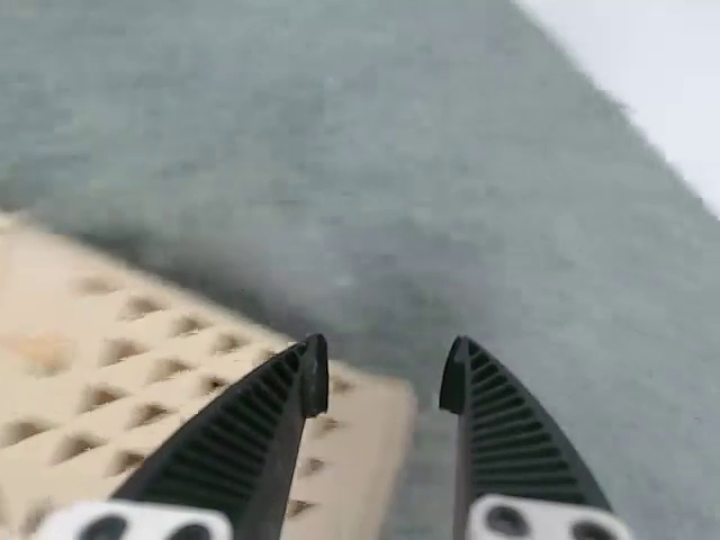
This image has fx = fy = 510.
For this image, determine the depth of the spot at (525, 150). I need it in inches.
14.2 inches, roughly.

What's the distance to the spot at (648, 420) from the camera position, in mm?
Around 372 millimeters.

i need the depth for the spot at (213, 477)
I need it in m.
I'd estimate 0.084 meters.

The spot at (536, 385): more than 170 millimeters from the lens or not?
yes

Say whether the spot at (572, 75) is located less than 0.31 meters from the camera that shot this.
no

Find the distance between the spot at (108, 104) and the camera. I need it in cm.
Depth: 24.4 centimeters.

